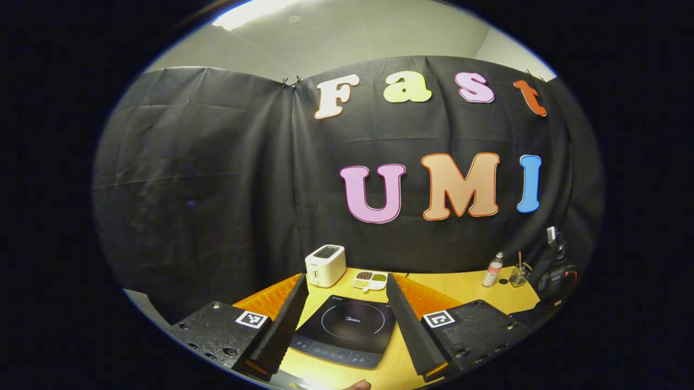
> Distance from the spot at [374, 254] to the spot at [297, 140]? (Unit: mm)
886 millimeters
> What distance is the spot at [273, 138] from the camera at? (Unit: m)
0.92 meters
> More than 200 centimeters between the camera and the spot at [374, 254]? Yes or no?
no
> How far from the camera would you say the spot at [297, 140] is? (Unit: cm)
101 centimeters
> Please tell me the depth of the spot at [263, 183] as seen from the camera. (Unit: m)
0.85 meters
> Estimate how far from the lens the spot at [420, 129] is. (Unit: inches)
26 inches
